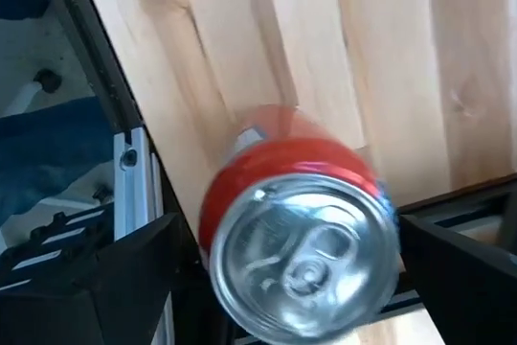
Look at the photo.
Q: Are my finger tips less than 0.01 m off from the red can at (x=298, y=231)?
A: Nope.
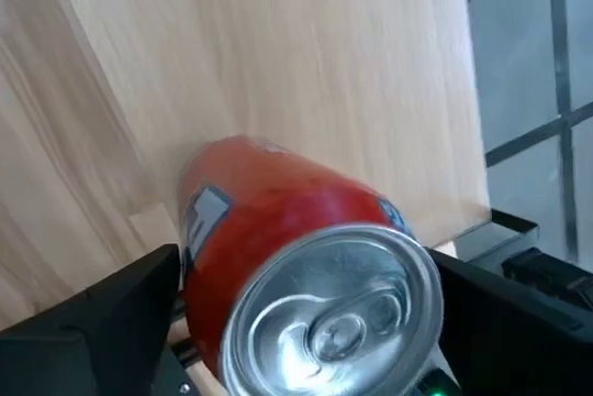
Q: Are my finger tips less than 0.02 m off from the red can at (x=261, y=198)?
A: Nope.
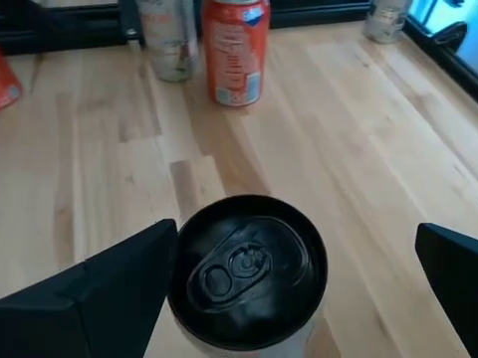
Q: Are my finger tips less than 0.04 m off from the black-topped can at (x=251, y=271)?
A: Yep.
